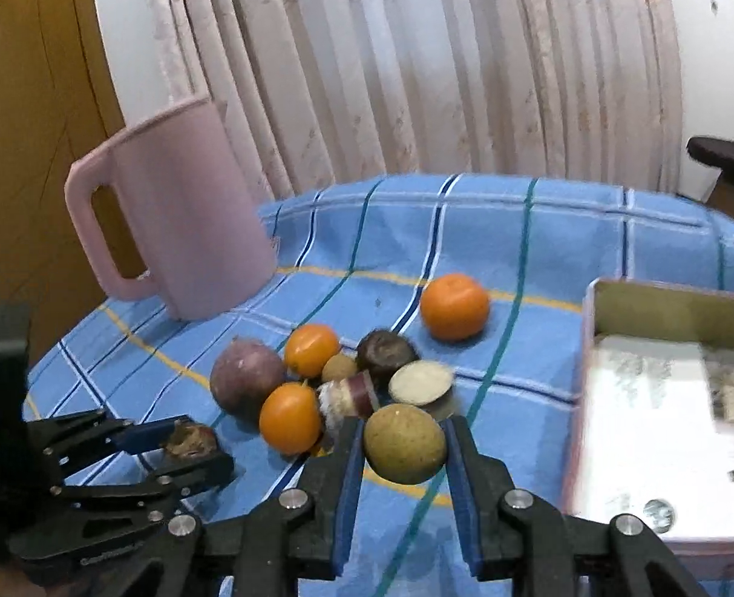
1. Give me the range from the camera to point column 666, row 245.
approx. 20 centimeters
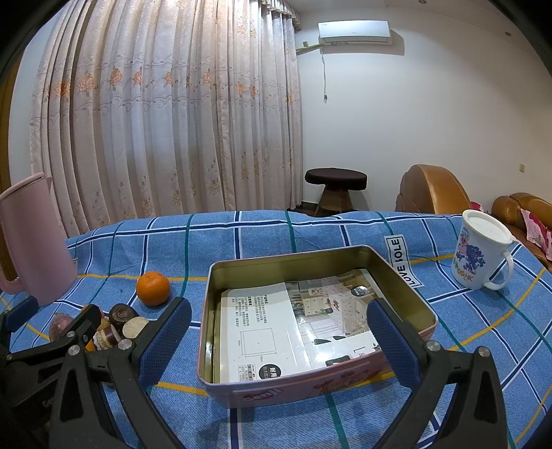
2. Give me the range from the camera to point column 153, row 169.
approx. 99 centimeters
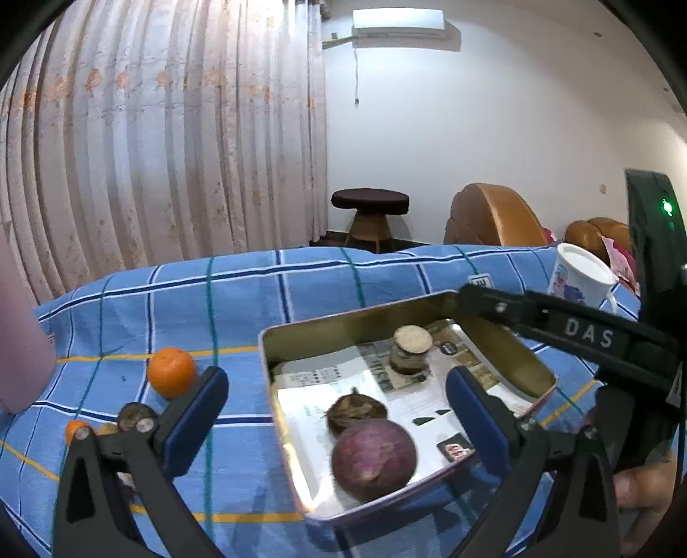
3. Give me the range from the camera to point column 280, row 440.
approx. 12 centimeters
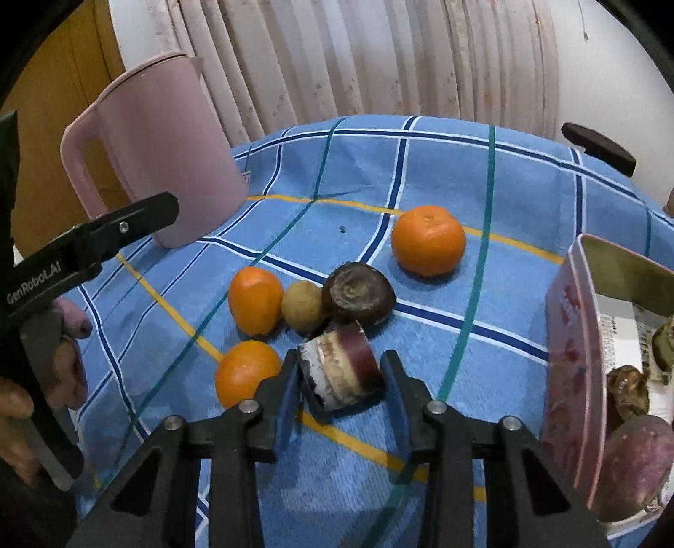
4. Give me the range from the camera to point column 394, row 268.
approx. 17 centimeters
